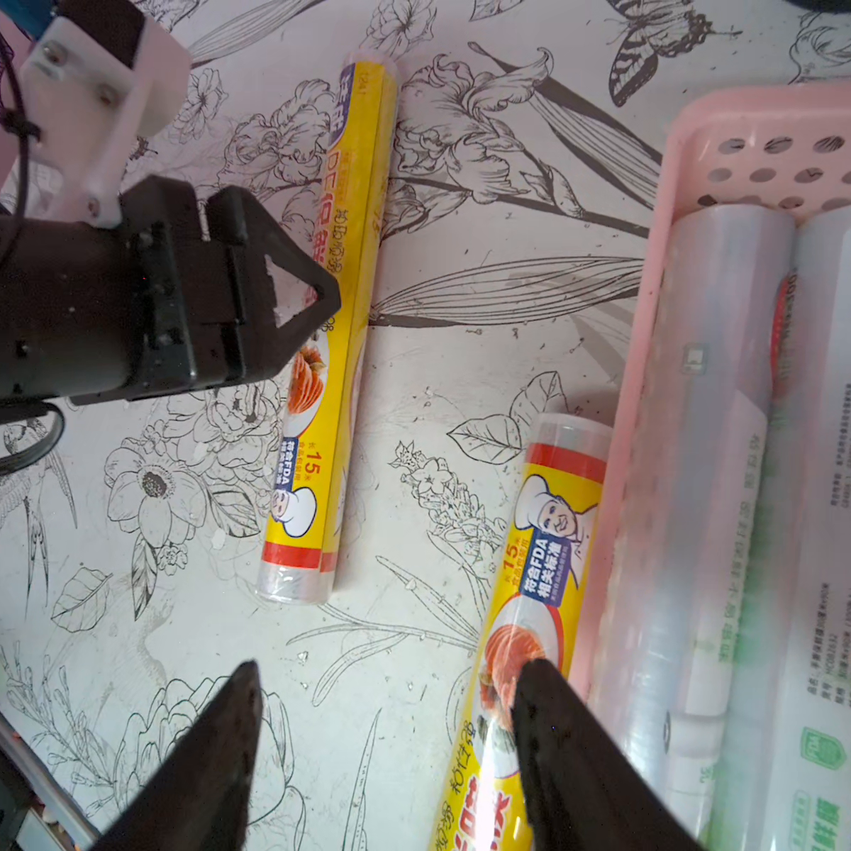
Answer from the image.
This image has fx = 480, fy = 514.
end effector lateral offset to the pink basket @ 681,146: 10.5 cm to the right.
the pink basket @ 681,146 vertical displacement from TCP boresight, wrist camera: 9.3 cm up.
lateral correction for the longer roll @ 540,559: Right.
